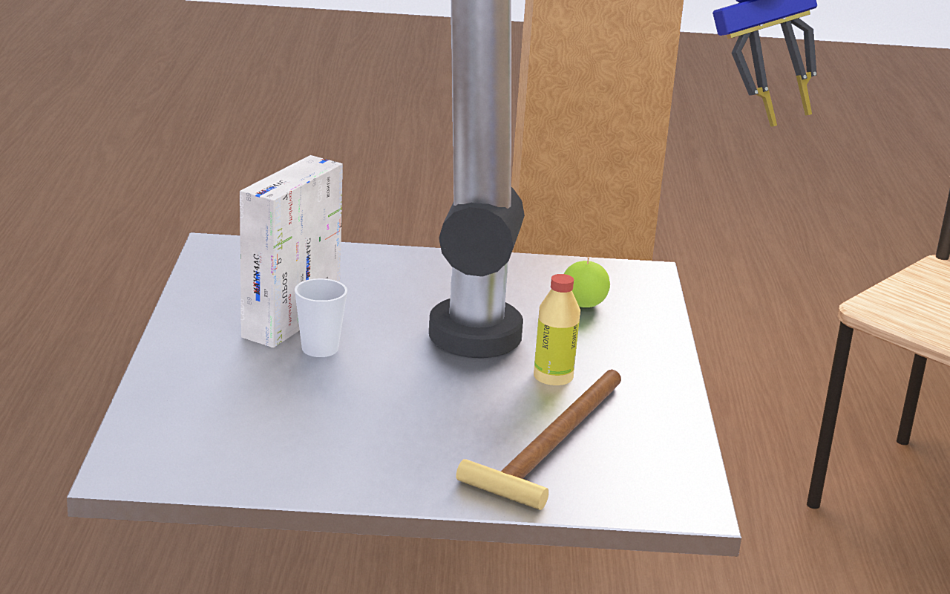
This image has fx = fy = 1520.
From this vantage point, how far off is the surface at (327, 295)? Measure in feet.
6.8

Say the depth of the surface at (585, 0). Measure in feet.
9.3

Quick one: depth of the hammer located at (537, 450)? Measure in feet.
6.0

Quick check: how far is the hammer located at (537, 450) from the bottle located at (557, 333)? Measure in feet.
0.7

Can you tell me whether the box located at (287, 243) or the surface at (824, 348) is closer to the camera?
box located at (287, 243)

how far apart the surface at (346, 233) and the box located at (287, 243)
Measure in feet.
7.4

Give the 3D distance separating the surface at (488, 163) and the cup located at (320, 315). Measure in feet.
1.0

Give an estimate of the distance between the surface at (327, 295) and the surface at (585, 0). Measure in feet.
3.3

